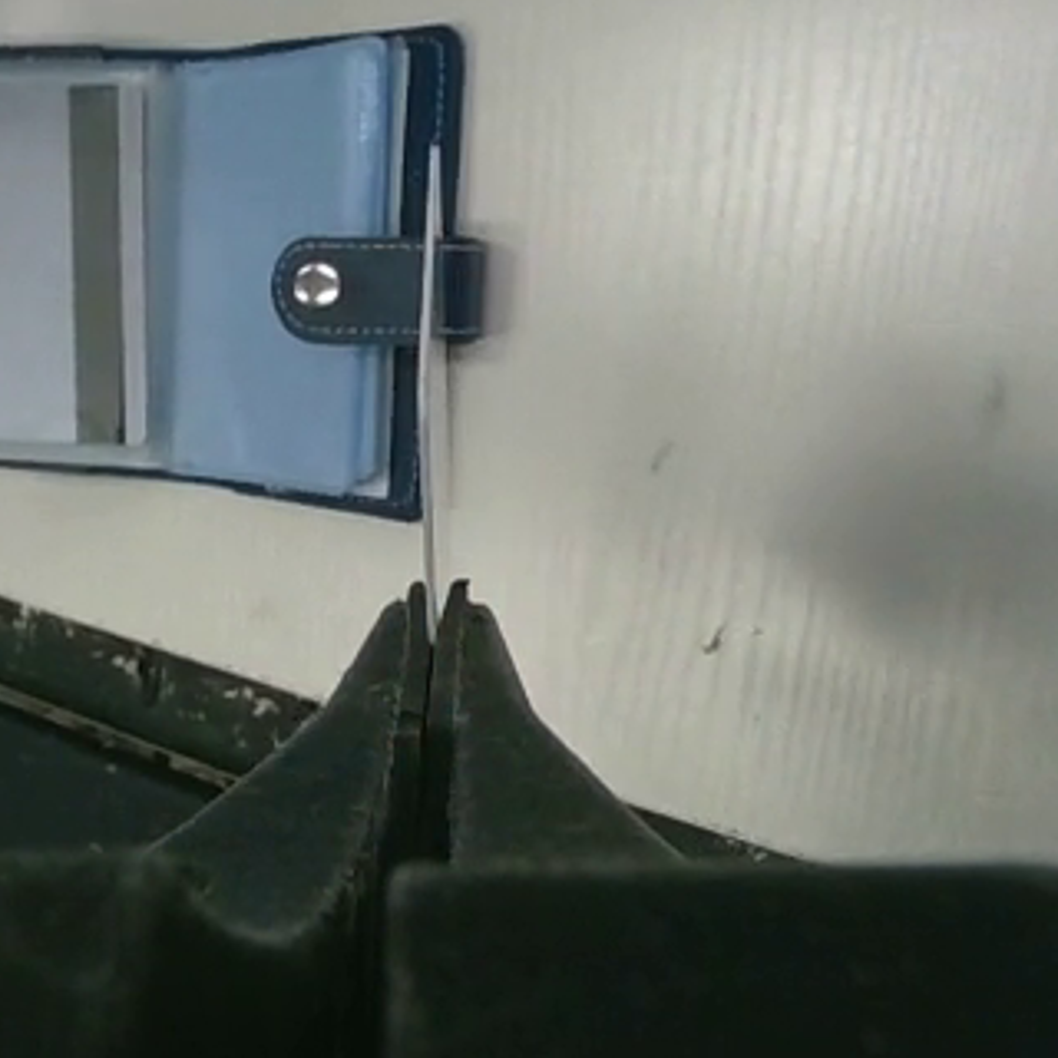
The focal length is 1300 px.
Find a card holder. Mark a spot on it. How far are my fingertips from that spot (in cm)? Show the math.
Where the fingertips would meet: at (441, 635), depth: about 14.9 cm
Card holder: at (160, 249), depth: about 30.6 cm
Ahead = object depth - fingertip depth = 30.6 - 14.9 = 15.7 cm
Right of the fingertips: about -7.3 cm
Down from the fingertips: about -7.0 cm
Total distance = sqrt(ahead^2 + right^2 + down^2) = sqrt(15.7^2 + (-7.3)^2 + (-7.0)^2) = 18.7 cm
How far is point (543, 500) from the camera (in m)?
0.264
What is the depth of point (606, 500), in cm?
25.7
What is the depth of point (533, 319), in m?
0.263
